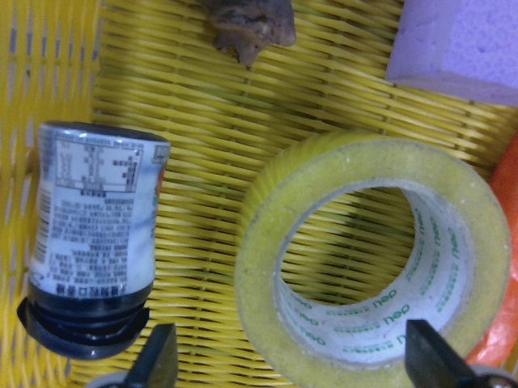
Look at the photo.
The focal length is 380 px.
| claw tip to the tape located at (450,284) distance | 2.9 inches |
